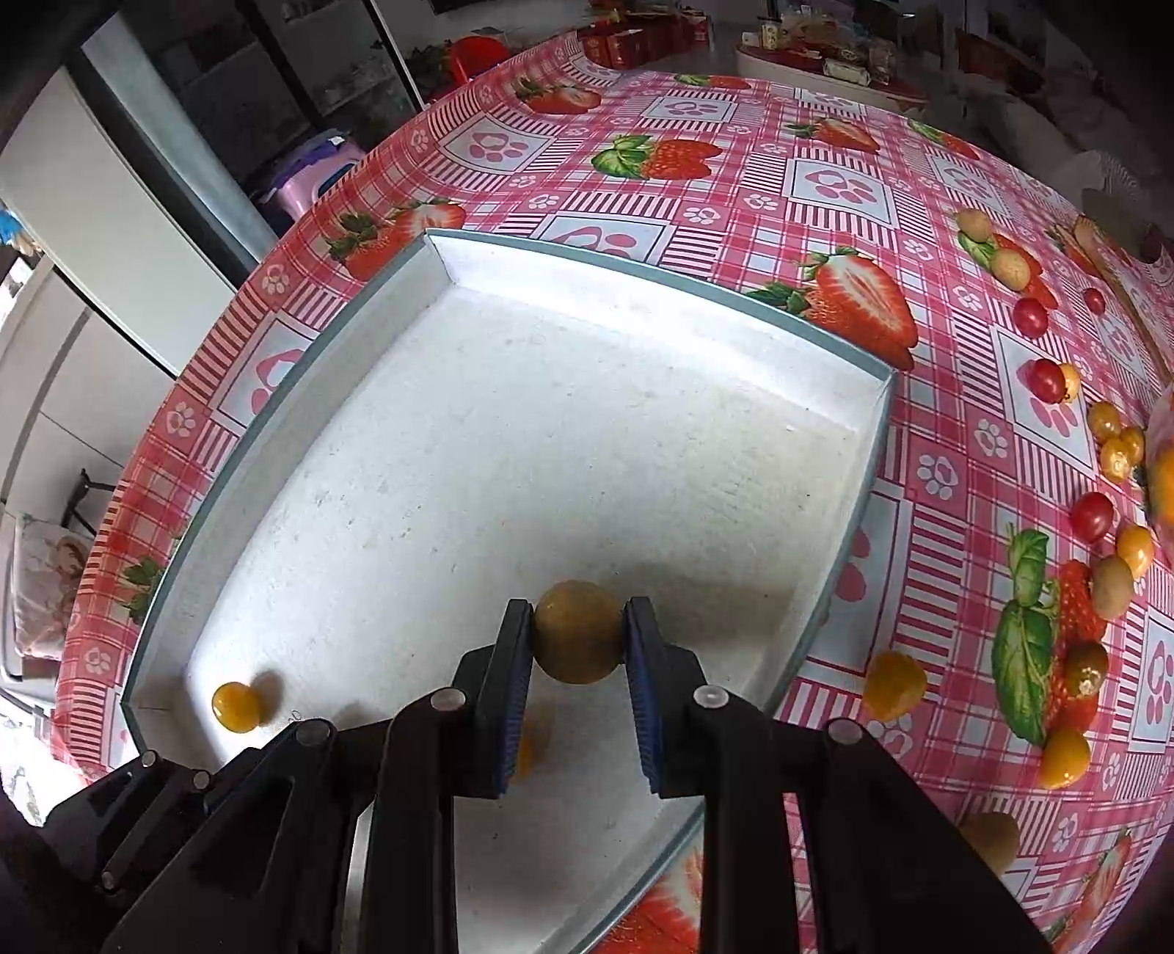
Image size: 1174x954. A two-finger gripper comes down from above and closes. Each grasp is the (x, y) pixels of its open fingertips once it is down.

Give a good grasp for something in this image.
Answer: [[880, 754], [890, 618]]

